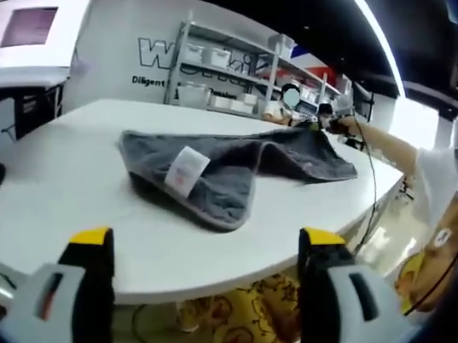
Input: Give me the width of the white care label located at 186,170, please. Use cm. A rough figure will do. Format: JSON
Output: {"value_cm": 3}
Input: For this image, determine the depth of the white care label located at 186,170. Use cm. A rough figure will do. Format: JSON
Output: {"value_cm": 18}
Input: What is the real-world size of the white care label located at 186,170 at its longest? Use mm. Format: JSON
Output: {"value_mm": 46}
